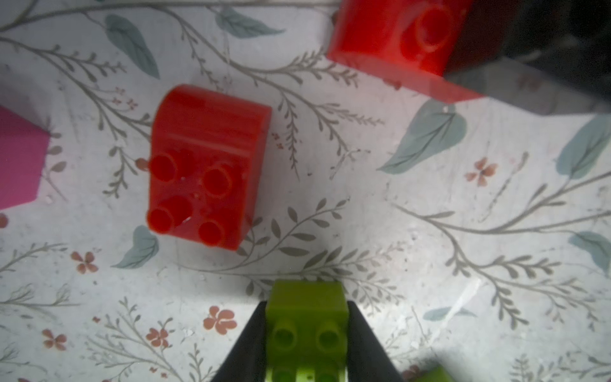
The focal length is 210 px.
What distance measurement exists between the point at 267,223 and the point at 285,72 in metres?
0.056

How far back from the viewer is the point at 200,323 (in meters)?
0.106

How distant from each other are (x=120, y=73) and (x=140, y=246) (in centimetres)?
6.7

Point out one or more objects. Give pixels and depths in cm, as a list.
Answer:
- red brick (204, 165): 6.7 cm
- lime brick (306, 330): 7.8 cm
- tabletop (430, 231): 9.0 cm

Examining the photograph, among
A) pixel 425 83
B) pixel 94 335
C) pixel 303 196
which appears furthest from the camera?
pixel 94 335

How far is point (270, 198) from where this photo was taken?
0.088 m

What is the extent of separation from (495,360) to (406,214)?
0.091 metres

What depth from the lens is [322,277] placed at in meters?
0.097

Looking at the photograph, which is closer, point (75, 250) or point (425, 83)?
point (425, 83)

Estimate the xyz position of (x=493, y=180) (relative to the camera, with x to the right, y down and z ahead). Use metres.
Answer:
(0.074, -0.004, 0.083)

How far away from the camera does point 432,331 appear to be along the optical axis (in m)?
0.103

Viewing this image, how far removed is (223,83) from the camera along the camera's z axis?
0.078 m

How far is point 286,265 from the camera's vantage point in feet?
0.315

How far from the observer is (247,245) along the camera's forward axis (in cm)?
9.4

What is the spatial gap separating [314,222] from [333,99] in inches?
1.81

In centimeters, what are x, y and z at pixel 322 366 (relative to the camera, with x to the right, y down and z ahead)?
(0.7, 6.1, 7.8)

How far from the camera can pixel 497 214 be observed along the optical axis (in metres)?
0.087

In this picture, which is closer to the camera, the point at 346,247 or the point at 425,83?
the point at 425,83
